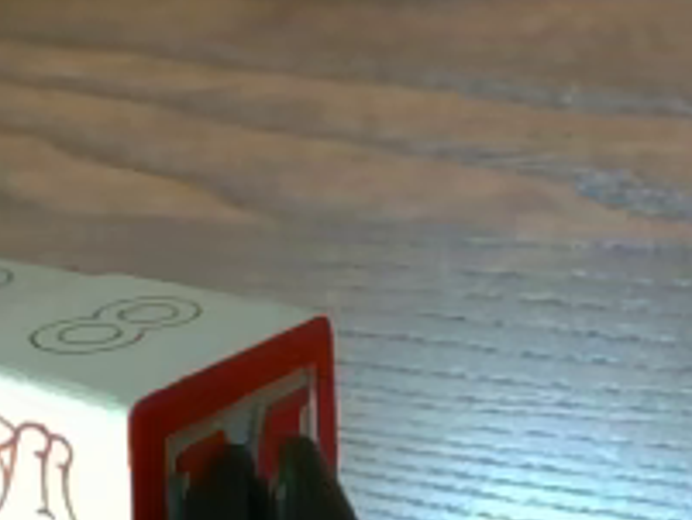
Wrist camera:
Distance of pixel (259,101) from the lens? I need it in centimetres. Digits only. 26.4
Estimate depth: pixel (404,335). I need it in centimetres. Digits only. 25.8
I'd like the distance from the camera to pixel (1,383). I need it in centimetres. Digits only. 9.8
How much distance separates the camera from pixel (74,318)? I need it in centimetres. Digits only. 11.3
